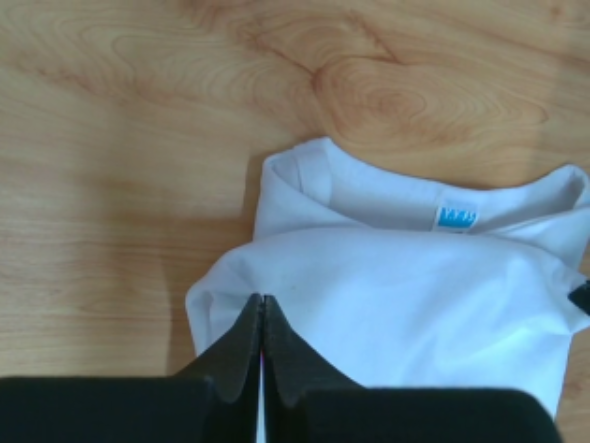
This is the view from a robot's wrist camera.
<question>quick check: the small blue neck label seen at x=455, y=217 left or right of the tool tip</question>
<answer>right</answer>
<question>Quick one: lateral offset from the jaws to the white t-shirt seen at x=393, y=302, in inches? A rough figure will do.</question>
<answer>right: 2 inches</answer>
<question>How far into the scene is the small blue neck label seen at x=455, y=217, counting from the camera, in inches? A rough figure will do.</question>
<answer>~8 inches</answer>
